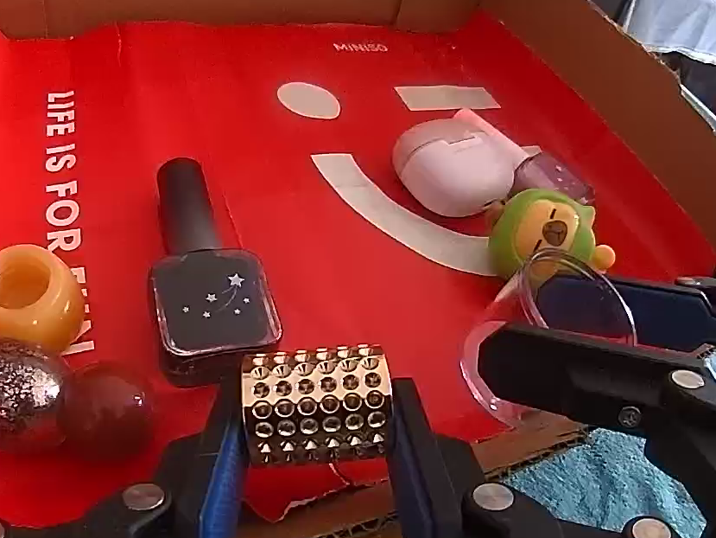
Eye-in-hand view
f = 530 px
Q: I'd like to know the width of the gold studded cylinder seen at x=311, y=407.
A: approx. 2.9 cm
